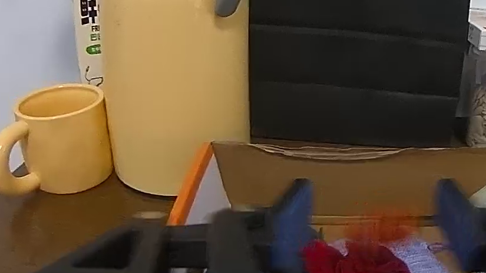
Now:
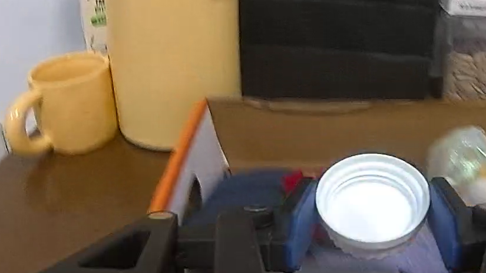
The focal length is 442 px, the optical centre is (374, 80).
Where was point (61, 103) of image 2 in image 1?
[49, 138]
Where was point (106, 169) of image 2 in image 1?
[98, 214]
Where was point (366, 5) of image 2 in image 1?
[387, 39]
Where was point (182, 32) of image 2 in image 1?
[185, 65]
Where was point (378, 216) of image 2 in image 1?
out of view
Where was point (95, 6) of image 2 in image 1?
[91, 32]
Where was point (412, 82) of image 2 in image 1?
[436, 123]
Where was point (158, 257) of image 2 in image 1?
on the gripper
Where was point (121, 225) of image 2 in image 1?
out of view
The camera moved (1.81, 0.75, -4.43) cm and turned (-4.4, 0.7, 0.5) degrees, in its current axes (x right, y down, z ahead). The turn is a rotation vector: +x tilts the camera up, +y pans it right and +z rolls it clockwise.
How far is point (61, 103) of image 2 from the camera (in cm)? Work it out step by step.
Same point in image 1: (49, 138)
Lens distortion: too large to triangulate
Depth by eye: about 34.8 cm
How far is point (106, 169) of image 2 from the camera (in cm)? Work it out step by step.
Same point in image 1: (98, 214)
Lens distortion: too large to triangulate
Depth by eye: about 35.6 cm
